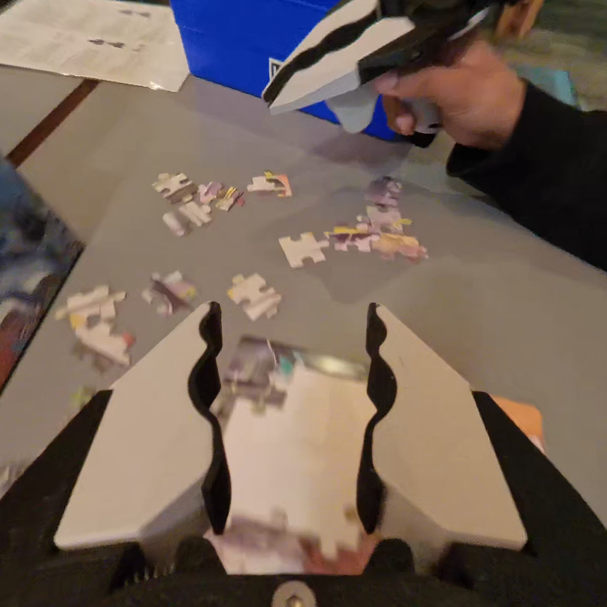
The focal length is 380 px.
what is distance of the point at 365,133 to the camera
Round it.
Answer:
Roughly 18 inches
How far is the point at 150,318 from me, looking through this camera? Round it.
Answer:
Roughly 11 inches
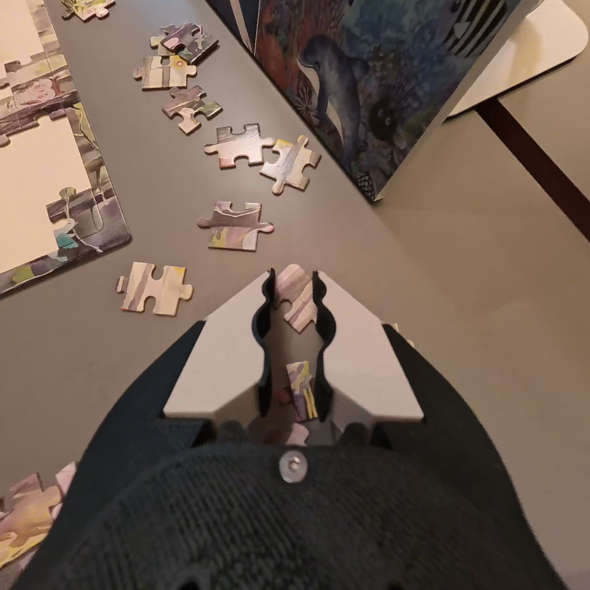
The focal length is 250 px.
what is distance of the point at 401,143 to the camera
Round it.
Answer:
Roughly 5 inches
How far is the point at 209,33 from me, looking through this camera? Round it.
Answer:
Roughly 8 inches
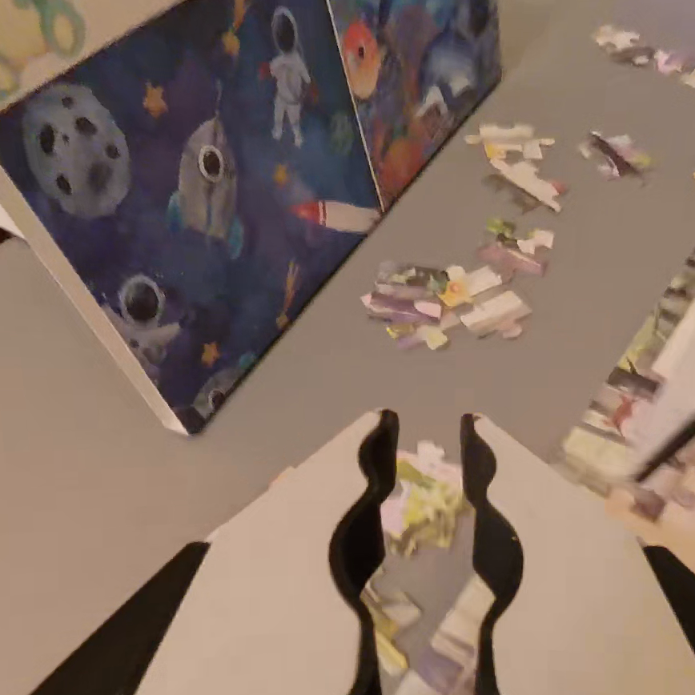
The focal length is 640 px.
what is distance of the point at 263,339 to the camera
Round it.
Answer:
Roughly 11 inches
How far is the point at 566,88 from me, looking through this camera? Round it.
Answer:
Roughly 16 inches
